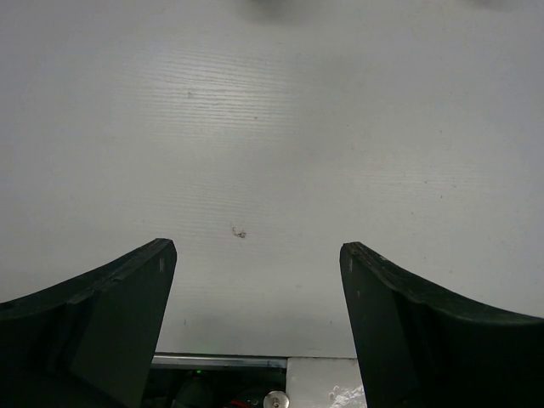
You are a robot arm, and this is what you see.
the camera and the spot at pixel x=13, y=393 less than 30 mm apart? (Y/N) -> N
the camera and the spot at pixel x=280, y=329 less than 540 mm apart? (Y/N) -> Y
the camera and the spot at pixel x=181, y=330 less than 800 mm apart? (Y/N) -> Y
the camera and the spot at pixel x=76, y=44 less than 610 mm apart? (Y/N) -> Y
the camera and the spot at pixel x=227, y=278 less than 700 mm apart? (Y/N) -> Y
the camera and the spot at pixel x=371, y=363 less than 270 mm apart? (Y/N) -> Y
